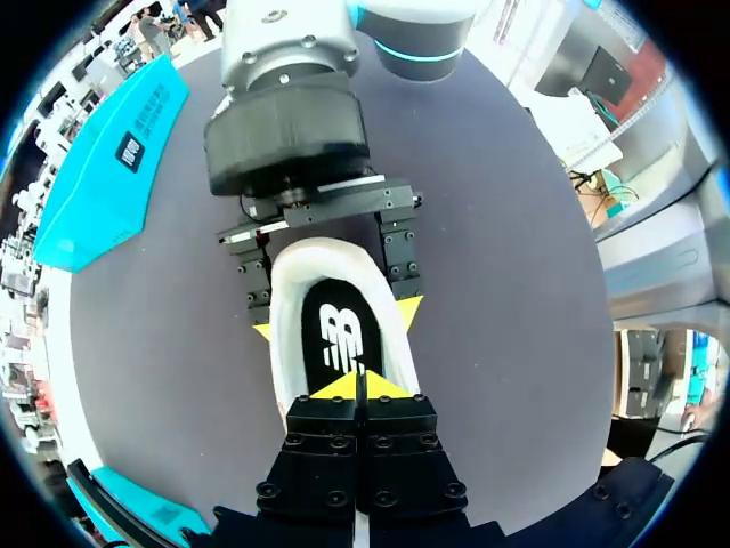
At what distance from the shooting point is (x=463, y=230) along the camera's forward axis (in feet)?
0.753

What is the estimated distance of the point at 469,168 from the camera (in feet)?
0.810

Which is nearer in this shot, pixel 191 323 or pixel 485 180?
pixel 191 323

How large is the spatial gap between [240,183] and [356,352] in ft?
0.437

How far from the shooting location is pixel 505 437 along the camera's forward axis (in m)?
0.184

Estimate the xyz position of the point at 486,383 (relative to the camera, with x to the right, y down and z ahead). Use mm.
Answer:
(121, 101, 198)

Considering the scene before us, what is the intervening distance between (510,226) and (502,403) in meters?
0.192

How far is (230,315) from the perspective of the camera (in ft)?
0.688

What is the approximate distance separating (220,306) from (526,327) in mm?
316

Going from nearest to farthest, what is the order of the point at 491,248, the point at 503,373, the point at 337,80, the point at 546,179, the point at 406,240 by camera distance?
the point at 337,80
the point at 406,240
the point at 503,373
the point at 491,248
the point at 546,179

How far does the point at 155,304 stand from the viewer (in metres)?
0.210

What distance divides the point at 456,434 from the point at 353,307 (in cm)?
16.5

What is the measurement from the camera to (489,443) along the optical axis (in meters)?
0.184

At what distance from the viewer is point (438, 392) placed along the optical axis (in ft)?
0.647

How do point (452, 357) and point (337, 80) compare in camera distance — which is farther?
point (452, 357)

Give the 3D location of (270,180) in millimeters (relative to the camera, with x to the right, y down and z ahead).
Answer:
(-36, -38, 84)

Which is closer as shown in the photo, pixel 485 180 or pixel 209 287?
pixel 209 287

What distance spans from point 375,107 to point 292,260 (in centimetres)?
26.9

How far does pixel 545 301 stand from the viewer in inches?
8.45

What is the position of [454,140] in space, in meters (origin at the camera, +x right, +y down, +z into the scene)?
(0.117, -0.177, 0.256)

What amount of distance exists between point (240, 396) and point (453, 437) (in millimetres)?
212

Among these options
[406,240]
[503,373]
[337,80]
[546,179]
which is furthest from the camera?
[546,179]

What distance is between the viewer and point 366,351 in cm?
16.7
